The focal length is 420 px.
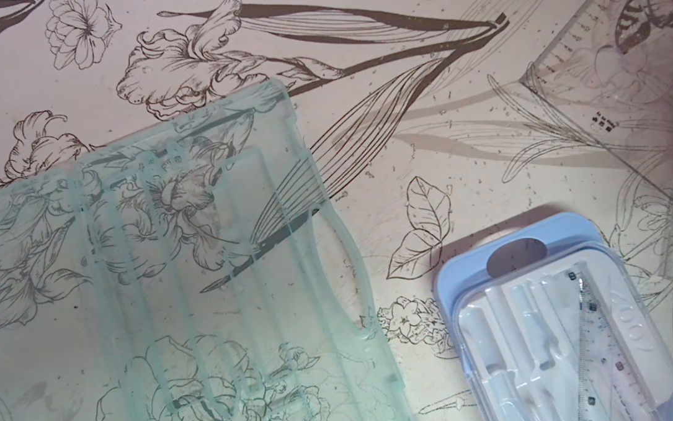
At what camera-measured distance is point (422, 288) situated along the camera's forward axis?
265 millimetres

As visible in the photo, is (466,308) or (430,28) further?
(430,28)

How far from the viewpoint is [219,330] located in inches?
10.03

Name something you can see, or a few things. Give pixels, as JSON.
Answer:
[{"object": "small clear triangular set square", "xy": [606, 362]}, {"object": "see-through green plastic case", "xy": [135, 348]}, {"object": "big clear triangular ruler", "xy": [639, 39]}]

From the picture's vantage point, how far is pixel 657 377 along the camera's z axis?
0.24 meters

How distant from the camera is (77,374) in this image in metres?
0.25

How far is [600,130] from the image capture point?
29.3cm

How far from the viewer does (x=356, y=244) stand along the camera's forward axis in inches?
10.66

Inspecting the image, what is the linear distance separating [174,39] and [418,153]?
19.2cm

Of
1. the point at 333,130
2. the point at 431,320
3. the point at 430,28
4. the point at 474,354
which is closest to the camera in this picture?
the point at 474,354

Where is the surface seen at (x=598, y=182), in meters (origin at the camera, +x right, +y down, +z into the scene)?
(0.170, -0.016, 0.284)

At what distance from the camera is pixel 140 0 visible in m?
0.32

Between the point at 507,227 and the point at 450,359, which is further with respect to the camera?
the point at 507,227

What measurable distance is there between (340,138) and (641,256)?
204 mm

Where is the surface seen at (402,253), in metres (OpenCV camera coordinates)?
(0.041, 0.027, 0.270)

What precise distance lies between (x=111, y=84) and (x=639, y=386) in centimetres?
37.8

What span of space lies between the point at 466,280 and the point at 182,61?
0.790ft

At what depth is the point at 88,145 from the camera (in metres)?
0.28
